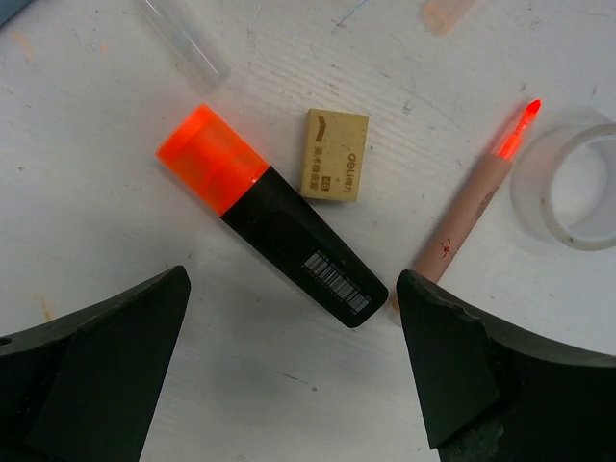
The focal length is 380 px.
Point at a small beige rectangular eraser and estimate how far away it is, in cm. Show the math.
Position in the image: (336, 155)
Edges: (327, 199), (338, 111)
Size in pixels = sqrt((338 - 327)^2 + (199 - 111)^2) = 89 px
Actual size: about 3.2 cm
Distance = focal length * actual size / size in pixels = 380 * 3.2 / 89 = 13.7 cm
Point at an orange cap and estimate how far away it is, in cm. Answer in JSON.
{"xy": [214, 160], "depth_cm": 13.3}
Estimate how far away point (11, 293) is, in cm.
15.4
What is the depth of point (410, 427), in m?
0.188
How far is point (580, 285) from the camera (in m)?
0.174
